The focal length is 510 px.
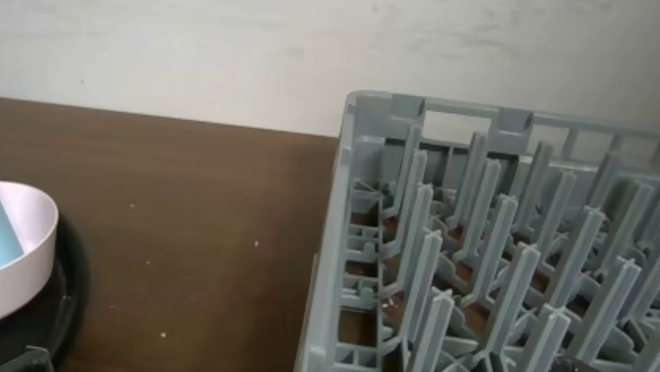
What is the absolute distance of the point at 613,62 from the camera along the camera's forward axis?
1.831 ft

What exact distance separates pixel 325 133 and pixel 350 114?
211mm

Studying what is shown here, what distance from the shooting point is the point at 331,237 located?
0.823ft

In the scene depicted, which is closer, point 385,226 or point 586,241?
point 586,241

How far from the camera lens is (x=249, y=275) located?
1.256 ft

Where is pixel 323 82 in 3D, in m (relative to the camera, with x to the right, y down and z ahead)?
(-0.008, -0.119, 0.592)

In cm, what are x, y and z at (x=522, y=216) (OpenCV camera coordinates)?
(16.6, 2.7, 45.5)

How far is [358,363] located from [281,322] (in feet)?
0.228

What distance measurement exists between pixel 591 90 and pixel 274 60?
351mm

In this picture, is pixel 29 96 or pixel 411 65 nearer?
pixel 411 65

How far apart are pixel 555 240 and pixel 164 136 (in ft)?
1.373

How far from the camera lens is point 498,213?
13.01 inches

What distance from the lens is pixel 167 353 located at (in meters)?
0.308

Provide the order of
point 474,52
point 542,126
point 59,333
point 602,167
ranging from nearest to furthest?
point 59,333 → point 602,167 → point 542,126 → point 474,52

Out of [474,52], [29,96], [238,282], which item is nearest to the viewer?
[238,282]

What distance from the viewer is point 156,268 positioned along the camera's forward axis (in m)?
0.376

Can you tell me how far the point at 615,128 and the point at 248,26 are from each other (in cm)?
37.6

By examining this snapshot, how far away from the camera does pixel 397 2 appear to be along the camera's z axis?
1.795 ft

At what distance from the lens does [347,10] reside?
0.554 metres

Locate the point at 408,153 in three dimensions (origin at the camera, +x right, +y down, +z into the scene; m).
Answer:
(0.068, -0.028, 0.452)

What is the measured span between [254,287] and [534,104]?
0.394 metres

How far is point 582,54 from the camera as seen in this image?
55.8 centimetres

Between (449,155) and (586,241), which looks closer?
(586,241)
